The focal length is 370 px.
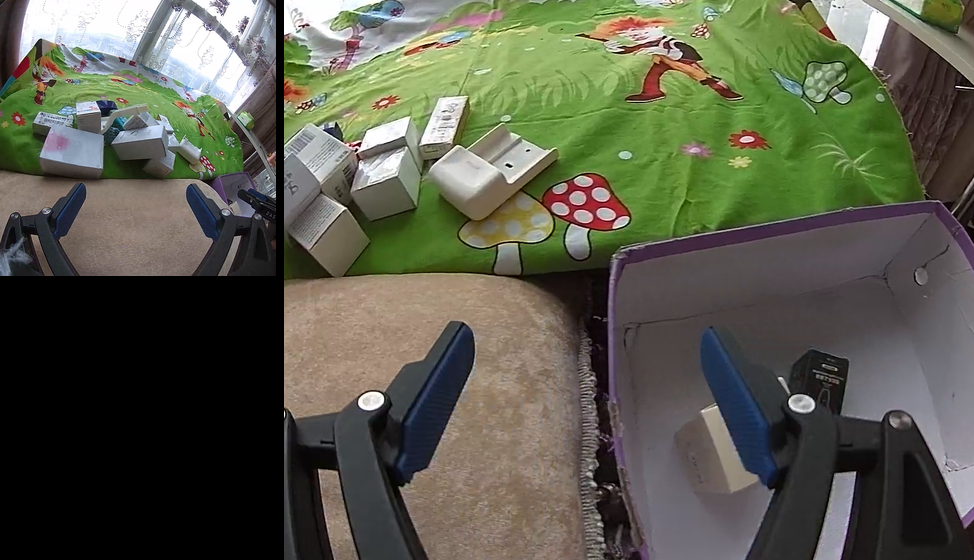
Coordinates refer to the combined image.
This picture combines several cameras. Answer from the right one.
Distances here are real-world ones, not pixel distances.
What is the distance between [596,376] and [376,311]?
5.21 inches

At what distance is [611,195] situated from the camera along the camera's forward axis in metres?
0.251

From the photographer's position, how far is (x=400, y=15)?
0.462 metres

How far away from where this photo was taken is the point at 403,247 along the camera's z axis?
0.733ft

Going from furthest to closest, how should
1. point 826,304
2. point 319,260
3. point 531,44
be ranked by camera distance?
1. point 531,44
2. point 826,304
3. point 319,260

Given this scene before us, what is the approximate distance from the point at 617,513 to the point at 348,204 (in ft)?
0.946

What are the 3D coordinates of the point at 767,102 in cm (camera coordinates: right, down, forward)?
(13.6, -16.2, 30.9)

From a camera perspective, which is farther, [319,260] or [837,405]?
[837,405]

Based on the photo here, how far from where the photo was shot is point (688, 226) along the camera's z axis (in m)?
0.236

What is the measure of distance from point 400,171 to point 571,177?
12.6 centimetres

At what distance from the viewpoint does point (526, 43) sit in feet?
1.330

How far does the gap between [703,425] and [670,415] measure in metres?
0.081

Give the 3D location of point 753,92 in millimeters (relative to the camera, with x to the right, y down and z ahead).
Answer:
(129, -181, 325)

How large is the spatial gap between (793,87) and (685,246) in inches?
9.80

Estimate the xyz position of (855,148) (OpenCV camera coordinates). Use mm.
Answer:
(214, -111, 283)

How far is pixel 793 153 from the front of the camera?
0.905ft

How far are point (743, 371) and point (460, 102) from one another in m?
0.328

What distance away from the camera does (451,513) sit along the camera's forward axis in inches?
3.98

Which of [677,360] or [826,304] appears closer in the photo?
[677,360]

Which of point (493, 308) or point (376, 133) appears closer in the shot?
point (493, 308)

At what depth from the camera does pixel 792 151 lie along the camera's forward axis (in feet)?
0.909

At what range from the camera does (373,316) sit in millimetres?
153

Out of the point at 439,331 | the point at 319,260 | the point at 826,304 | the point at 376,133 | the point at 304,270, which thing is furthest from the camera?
the point at 826,304
